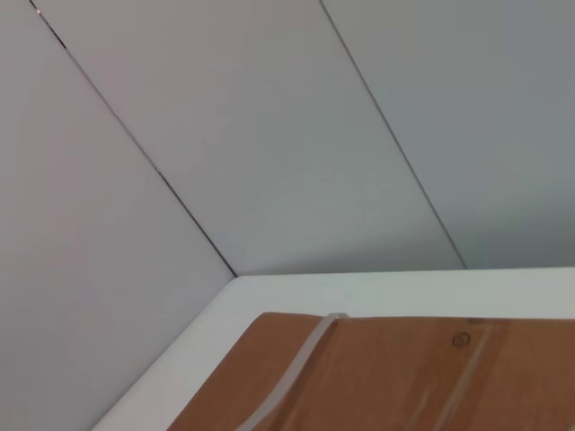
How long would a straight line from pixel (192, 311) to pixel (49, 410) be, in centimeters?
27.1 cm
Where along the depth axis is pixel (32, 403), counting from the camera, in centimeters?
81.0 cm
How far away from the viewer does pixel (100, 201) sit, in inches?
35.0 in
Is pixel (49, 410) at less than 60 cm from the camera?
No
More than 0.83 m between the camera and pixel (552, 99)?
No
